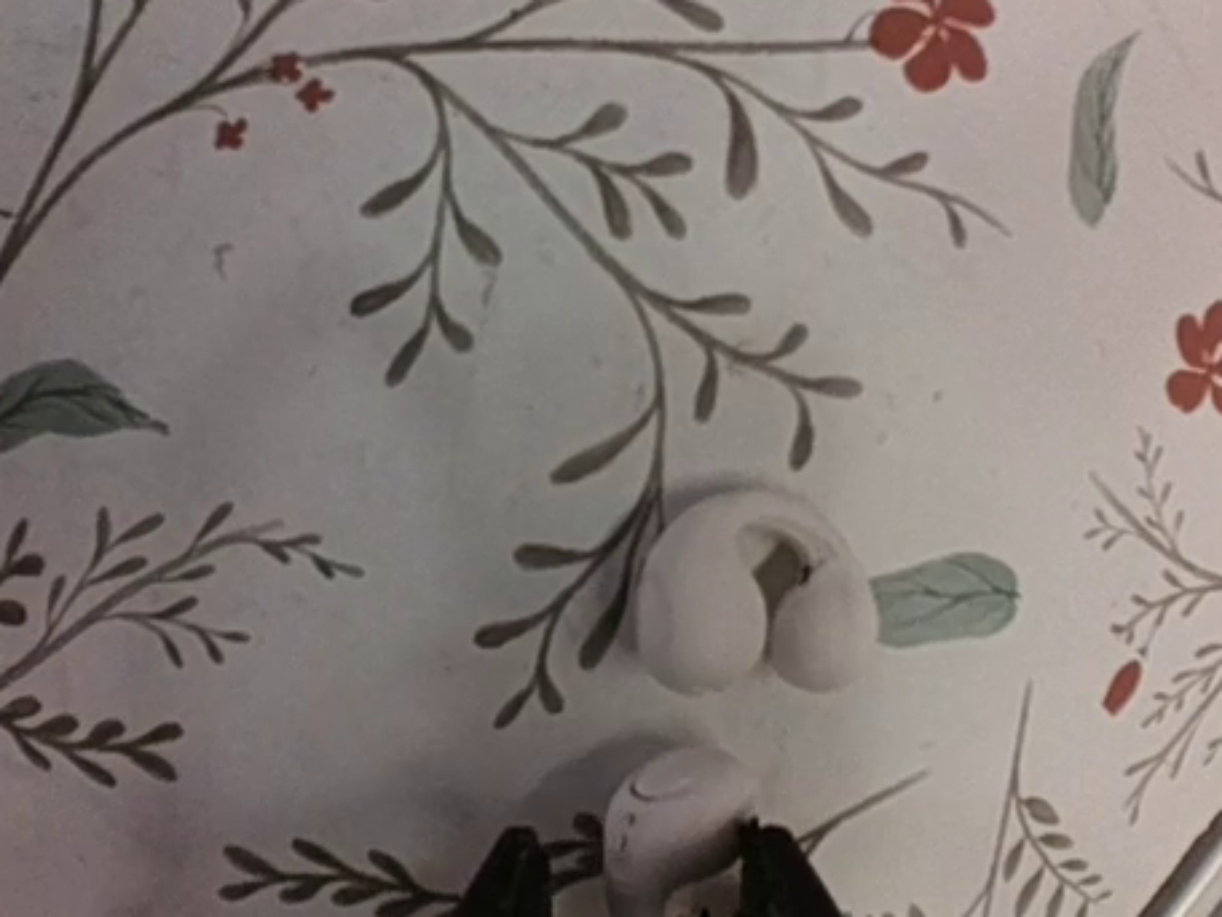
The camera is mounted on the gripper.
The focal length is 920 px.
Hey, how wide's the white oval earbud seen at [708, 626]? 2.6 cm
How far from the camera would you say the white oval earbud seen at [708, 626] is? 9.1 cm
